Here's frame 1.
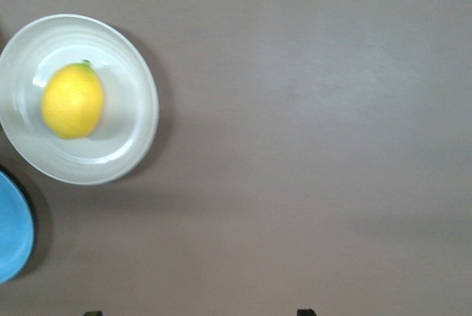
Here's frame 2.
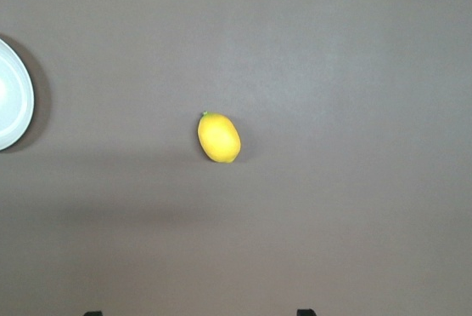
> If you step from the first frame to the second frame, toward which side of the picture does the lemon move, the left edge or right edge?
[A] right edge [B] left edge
[A]
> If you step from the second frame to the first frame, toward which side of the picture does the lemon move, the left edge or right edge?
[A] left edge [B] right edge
[A]
